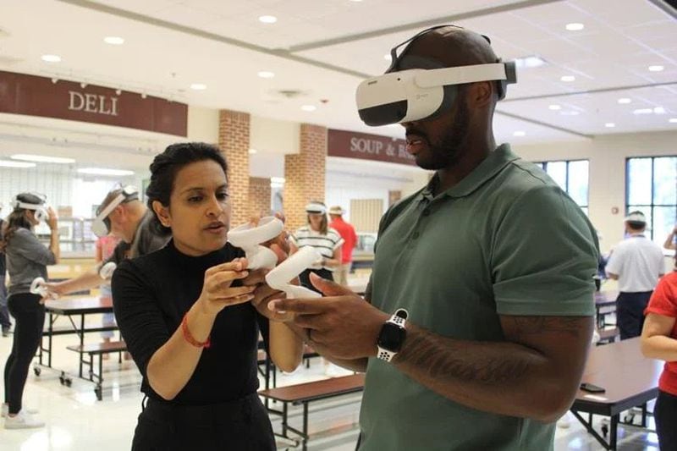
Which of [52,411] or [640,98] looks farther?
[640,98]

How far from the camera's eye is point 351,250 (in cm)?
940

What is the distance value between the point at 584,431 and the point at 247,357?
4.35m

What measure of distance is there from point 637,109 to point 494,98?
11825 millimetres

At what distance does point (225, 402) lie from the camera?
68.4 inches

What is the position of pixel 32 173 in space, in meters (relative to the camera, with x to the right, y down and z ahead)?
(-5.34, -0.90, 11.60)

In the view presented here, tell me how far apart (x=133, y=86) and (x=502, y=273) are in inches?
393

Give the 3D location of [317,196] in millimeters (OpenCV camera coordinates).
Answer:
(-418, -581, 13406)

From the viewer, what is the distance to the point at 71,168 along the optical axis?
12.1 m

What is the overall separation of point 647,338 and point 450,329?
1.81m

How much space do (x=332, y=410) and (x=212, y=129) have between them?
7338 millimetres

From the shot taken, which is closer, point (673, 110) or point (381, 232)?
point (381, 232)

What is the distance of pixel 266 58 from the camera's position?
8352 mm

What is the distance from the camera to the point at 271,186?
64.6 ft

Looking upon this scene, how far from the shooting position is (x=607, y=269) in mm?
7410

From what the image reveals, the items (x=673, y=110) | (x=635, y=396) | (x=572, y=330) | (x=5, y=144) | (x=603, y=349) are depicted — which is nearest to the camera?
(x=572, y=330)

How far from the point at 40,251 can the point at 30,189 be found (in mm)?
6825

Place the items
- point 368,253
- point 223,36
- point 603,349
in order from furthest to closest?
point 368,253 → point 223,36 → point 603,349

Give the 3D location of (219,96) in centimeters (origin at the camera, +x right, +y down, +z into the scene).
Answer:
(-192, -209, 1072)

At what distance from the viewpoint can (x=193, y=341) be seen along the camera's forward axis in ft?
5.03

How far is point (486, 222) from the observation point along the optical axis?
106cm

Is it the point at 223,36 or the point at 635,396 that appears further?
the point at 223,36

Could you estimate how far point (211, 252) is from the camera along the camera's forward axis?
6.04 feet
